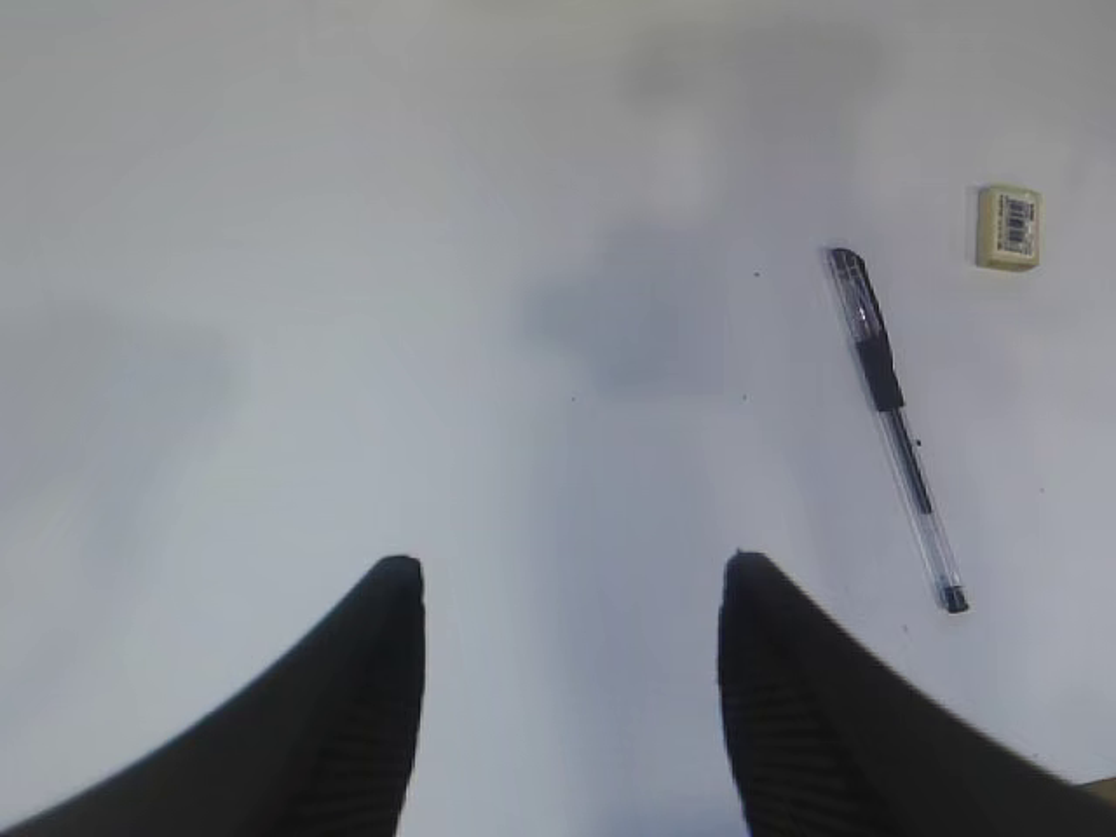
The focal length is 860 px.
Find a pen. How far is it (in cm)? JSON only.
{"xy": [850, 271], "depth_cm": 35.0}
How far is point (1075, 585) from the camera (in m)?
0.355
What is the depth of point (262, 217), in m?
0.322
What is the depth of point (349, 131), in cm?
33.1
